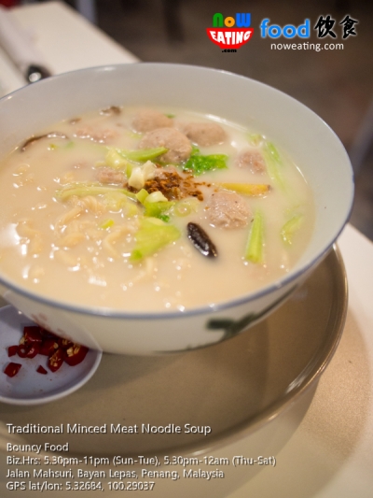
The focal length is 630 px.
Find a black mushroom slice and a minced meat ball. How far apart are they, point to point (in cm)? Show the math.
Black mushroom slice: at (42, 136), depth ~ 37.3 cm
Minced meat ball: at (169, 143), depth ~ 36.0 cm
Gap in the image plane ~ 7.6 cm
Depth gap = 37.3 - 36.0 = 1.3 cm
Total distance = sqrt(gap in the image plane**2 + depth gap**2) = sqrt(7.6**2 + 1.3**2) = 7.7 cm
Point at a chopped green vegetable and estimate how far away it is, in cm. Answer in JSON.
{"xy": [89, 191], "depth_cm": 33.4}
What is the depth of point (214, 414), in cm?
27.4
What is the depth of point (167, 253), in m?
0.307
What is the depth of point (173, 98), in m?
0.394
